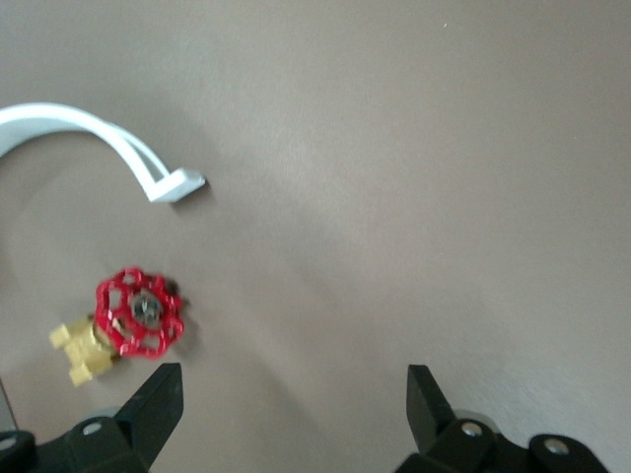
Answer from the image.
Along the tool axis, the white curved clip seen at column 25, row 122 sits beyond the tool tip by 70 mm.
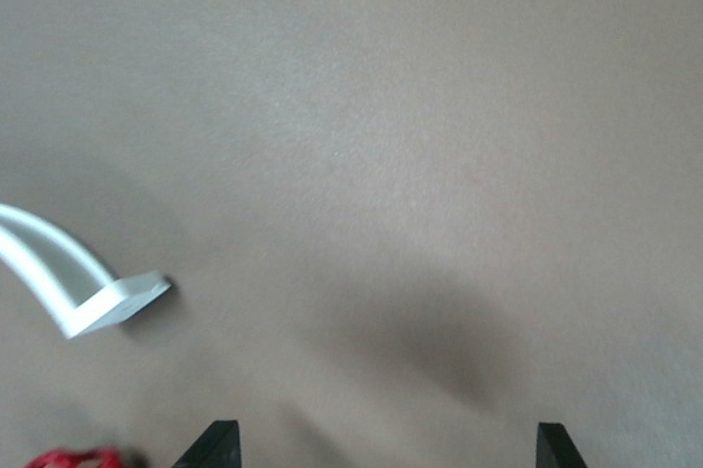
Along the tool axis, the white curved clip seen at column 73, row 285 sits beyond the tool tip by 10 mm.
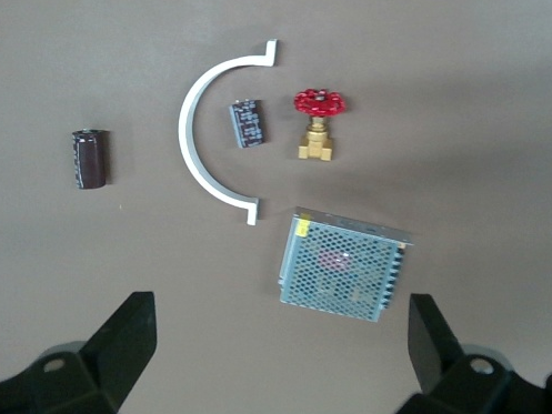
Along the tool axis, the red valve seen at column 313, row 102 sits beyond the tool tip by 276 mm.
